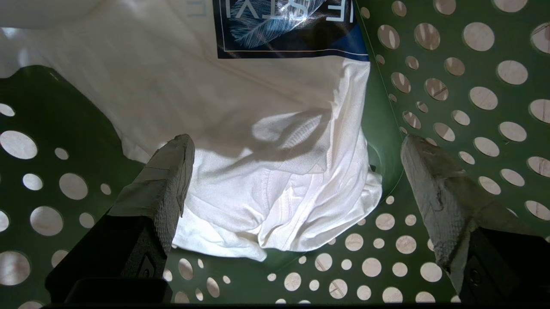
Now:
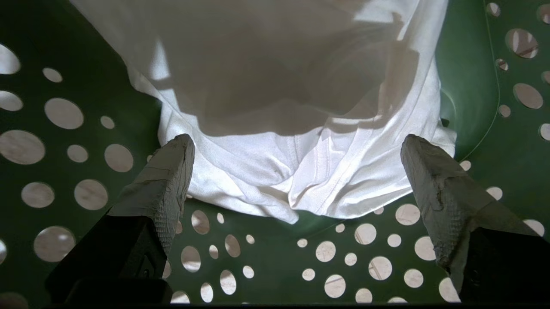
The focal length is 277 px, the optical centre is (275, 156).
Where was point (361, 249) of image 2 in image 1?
[321, 275]
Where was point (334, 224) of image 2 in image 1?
[297, 257]
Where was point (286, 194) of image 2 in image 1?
[256, 235]
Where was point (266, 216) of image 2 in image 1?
[240, 256]
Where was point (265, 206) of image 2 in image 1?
[240, 248]
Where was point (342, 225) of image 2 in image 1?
[304, 257]
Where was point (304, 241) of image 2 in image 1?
[273, 275]
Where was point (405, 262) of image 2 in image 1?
[356, 281]
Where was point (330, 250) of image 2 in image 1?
[297, 280]
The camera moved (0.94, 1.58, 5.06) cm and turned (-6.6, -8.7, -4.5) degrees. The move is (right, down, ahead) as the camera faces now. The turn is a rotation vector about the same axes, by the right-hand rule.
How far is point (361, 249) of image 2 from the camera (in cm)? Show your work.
Same point in image 1: (321, 275)
Lens distortion: small
Without the rotation = (321, 275) rotated by (6.6, 8.7, 4.5) degrees = (354, 247)
Parallax in x = 354 − 361 = -7 px, too small to triangulate
Depth by eye ≈ 22.6 cm
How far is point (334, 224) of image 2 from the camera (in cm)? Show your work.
Same point in image 1: (297, 257)
Lens distortion: small
Without the rotation = (297, 257) rotated by (6.6, 8.7, 4.5) degrees = (332, 227)
Parallax in y = 227 − 224 = 3 px, too small to triangulate
Depth by eye ≈ 24.6 cm
